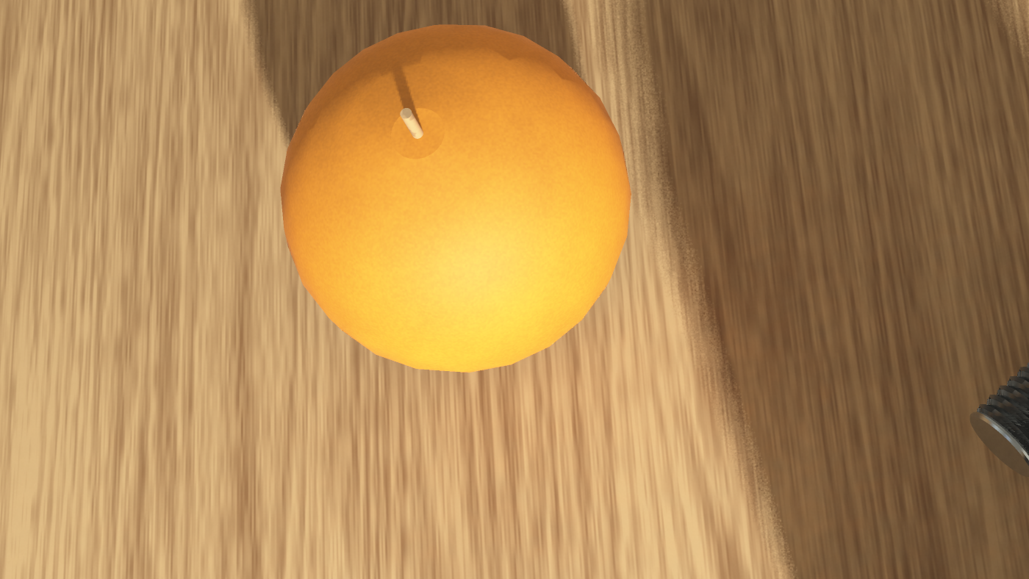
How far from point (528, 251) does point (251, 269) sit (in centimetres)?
11.2

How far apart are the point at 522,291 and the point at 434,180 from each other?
0.103 feet

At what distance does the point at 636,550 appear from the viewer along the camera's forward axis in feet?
1.15

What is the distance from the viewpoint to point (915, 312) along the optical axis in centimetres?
35.6

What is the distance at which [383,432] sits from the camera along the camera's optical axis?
1.217ft

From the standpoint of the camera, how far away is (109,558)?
1.227 feet

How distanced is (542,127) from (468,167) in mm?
19

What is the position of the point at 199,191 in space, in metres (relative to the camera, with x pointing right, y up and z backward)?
(-0.089, 0.028, -0.403)

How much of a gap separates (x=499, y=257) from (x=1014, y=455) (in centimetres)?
12.3

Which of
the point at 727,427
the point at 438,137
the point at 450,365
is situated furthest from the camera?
the point at 727,427

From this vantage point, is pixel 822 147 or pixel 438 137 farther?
pixel 822 147

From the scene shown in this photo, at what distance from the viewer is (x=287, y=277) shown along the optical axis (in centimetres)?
39.0

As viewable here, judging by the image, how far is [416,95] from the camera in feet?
1.03

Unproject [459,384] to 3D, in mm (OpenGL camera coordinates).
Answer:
(-14, -25, -371)

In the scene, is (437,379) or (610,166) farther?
(437,379)

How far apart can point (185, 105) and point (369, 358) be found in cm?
9.8

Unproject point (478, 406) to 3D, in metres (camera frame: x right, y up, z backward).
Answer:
(-0.009, -0.030, -0.369)

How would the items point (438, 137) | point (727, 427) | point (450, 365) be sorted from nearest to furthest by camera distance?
1. point (438, 137)
2. point (450, 365)
3. point (727, 427)

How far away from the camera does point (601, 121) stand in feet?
1.07

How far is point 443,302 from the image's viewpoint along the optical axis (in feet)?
1.02

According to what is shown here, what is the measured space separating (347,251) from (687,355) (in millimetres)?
98

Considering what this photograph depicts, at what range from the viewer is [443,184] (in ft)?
1.00
